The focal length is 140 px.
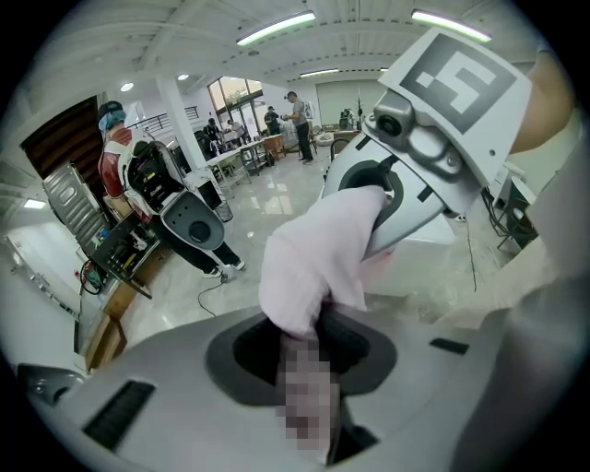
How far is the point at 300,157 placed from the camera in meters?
4.033

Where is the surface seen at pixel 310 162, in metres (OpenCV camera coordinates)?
(0.342, -1.903, 3.436)

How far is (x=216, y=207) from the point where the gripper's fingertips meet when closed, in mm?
2337

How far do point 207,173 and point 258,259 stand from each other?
1591 millimetres

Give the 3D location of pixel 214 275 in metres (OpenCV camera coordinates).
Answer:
(-0.830, 0.408, 1.247)

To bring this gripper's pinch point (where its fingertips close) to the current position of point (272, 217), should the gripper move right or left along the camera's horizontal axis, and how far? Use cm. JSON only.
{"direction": "left", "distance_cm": 34.0}

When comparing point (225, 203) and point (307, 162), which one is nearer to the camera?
point (225, 203)

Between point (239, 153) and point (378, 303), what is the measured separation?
3370mm

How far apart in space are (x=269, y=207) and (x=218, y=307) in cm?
146.9

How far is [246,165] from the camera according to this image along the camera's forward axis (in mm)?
3297

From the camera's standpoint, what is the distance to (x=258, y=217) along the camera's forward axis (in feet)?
6.256

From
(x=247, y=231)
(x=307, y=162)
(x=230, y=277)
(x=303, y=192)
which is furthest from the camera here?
(x=307, y=162)

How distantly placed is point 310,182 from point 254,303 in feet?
7.218

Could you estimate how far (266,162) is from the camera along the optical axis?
3.828 metres

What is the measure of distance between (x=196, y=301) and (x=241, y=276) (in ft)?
1.702

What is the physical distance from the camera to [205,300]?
1070mm

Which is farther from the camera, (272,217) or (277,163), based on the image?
(277,163)

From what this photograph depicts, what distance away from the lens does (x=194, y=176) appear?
5.268 ft

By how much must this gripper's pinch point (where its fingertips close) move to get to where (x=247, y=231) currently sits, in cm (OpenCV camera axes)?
(-63.6, -8.7, 159.1)

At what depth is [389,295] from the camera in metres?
0.880

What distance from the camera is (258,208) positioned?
207.4 centimetres

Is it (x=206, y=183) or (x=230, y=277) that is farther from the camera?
(x=206, y=183)

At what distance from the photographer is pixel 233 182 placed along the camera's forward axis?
8.630 ft

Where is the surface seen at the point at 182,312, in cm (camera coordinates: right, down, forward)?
(-109.9, 74.2, 100.3)

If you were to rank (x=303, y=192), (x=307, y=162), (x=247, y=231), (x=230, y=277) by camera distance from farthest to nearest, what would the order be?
(x=307, y=162) → (x=303, y=192) → (x=247, y=231) → (x=230, y=277)

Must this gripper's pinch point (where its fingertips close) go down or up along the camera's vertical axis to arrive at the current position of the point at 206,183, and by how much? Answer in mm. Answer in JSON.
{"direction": "up", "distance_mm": 822}

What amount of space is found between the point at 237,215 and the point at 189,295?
131.7 centimetres
